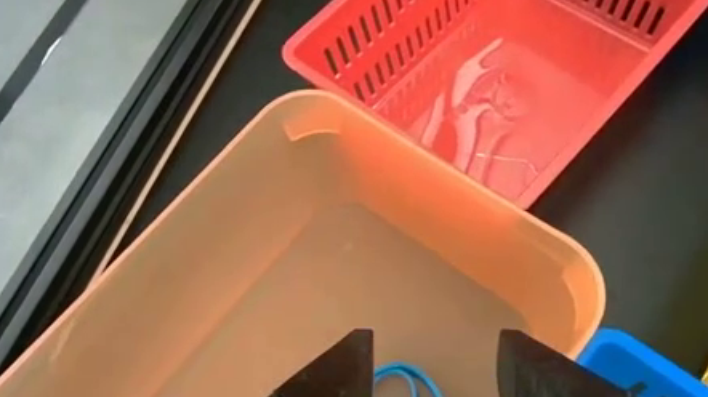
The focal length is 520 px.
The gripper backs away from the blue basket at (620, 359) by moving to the left.
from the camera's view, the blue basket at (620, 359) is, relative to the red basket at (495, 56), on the right.
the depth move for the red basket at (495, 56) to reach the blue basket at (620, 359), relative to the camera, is closer
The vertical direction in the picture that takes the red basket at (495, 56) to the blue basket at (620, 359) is down.
